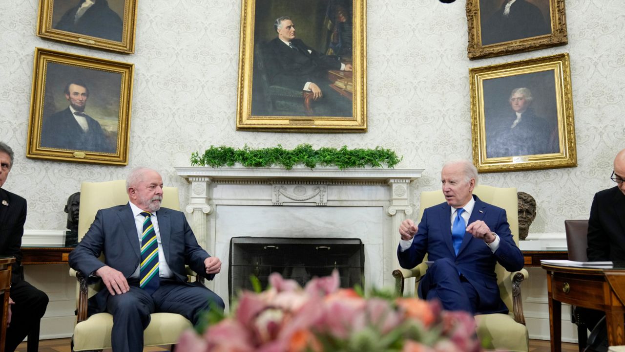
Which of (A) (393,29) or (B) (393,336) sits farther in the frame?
(A) (393,29)

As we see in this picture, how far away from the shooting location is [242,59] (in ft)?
17.3

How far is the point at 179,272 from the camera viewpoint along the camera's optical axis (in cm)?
323

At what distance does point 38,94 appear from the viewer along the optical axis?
183 inches

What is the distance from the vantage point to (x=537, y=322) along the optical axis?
4.58 m

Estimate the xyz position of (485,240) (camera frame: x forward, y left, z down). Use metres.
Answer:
(2.79, -1.06, 0.39)

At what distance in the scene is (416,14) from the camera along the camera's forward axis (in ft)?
17.7

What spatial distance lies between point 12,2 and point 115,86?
4.13 feet

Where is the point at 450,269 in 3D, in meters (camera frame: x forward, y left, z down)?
(2.65, -0.80, 0.54)

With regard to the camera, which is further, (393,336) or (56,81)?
(56,81)

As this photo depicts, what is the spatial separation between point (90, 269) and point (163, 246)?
54cm

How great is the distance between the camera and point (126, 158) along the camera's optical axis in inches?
194

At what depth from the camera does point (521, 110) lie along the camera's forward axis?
192 inches

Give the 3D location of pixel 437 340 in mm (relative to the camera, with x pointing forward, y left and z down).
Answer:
(750, -206, 269)

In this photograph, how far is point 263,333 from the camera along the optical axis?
71cm

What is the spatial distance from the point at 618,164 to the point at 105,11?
199 inches

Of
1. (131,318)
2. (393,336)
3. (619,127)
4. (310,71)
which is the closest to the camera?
(393,336)

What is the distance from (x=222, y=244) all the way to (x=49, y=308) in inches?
69.8

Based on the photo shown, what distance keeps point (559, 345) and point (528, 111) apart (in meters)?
2.87

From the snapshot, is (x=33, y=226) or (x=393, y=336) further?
(x=33, y=226)

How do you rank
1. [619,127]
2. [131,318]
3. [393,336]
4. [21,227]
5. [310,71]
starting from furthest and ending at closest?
1. [310,71]
2. [619,127]
3. [21,227]
4. [131,318]
5. [393,336]

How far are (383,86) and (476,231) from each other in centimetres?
297

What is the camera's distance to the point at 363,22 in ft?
17.6
